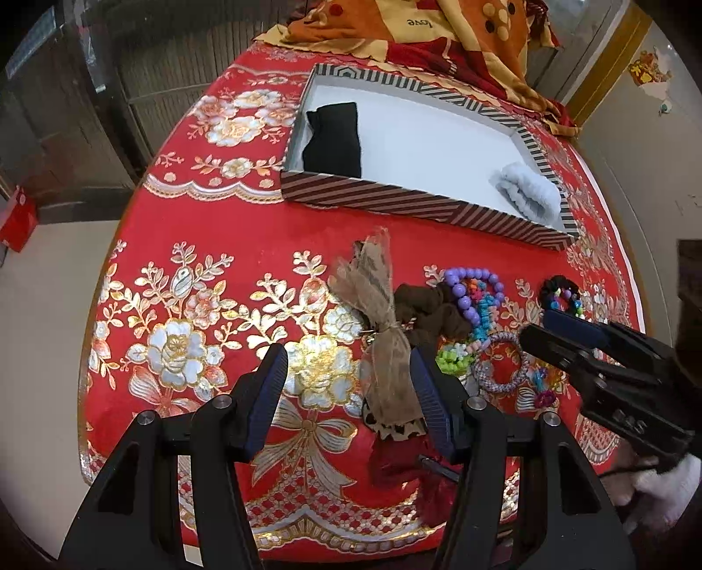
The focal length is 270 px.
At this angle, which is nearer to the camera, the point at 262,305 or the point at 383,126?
the point at 262,305

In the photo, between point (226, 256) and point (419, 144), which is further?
point (419, 144)

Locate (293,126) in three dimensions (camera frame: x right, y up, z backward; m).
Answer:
(-0.047, 0.140, -0.204)

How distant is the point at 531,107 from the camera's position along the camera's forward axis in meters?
0.41

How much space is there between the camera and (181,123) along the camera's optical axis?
8.75 inches

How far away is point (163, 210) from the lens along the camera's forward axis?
0.20 meters

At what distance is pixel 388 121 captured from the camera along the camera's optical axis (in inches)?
11.11

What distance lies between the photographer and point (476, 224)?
231mm

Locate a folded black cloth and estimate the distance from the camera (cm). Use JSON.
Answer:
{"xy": [335, 140], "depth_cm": 20.9}

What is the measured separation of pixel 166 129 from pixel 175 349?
3.594ft

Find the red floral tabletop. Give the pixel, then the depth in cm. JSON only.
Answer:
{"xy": [175, 262], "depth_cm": 18.4}

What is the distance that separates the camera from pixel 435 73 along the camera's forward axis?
0.38 metres

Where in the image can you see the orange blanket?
(395,26)

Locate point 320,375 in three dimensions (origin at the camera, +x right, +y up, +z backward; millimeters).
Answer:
(-18, -59, -174)

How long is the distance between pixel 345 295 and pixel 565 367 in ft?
0.49

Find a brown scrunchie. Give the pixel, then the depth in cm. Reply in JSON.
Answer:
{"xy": [425, 307], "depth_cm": 18.0}

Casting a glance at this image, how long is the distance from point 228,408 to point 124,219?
218 mm

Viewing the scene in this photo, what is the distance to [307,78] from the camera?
0.31 metres

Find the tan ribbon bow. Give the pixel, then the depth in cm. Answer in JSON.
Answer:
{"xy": [381, 333], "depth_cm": 15.9}

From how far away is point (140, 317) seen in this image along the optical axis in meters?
0.16

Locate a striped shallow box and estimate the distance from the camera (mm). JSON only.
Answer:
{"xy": [395, 205], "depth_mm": 215}

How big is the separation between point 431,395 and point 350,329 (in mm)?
105

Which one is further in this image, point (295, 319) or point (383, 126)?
point (383, 126)
